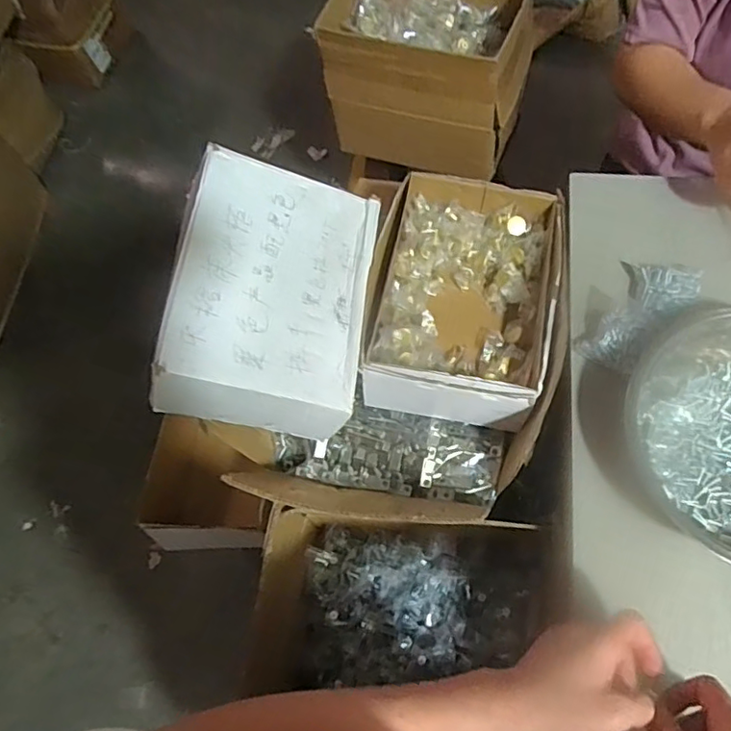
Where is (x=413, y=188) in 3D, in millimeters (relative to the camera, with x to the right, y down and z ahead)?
(65, -215, 734)

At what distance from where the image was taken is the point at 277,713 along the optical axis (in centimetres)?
38.4

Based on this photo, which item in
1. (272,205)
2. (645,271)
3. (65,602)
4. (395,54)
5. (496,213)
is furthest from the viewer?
(65,602)

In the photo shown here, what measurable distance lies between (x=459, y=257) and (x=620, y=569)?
433 mm

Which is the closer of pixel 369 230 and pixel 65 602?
pixel 369 230

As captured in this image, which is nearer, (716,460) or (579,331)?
(716,460)

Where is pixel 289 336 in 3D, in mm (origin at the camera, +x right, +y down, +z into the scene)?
(-73, -26, 616)

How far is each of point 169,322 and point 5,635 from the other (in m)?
1.21

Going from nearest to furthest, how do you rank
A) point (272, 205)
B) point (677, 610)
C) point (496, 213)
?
point (677, 610) → point (272, 205) → point (496, 213)

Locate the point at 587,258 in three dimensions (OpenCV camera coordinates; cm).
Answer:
(25.8, -11.9, 65.0)

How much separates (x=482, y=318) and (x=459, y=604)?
36.8 centimetres

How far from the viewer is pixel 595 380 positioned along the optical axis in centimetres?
57.6

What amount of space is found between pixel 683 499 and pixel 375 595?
41.4cm

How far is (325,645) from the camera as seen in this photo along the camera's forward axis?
70.7 centimetres

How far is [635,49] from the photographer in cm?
72.9

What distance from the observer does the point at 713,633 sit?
473mm

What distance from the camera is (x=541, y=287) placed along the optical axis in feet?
2.30

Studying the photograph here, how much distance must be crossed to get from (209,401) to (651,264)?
1.631 feet

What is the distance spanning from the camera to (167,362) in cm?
55.3

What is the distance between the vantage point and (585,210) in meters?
0.67

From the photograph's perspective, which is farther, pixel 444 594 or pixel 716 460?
pixel 444 594

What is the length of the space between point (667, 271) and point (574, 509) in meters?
0.28

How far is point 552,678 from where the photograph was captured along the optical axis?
37.4 centimetres
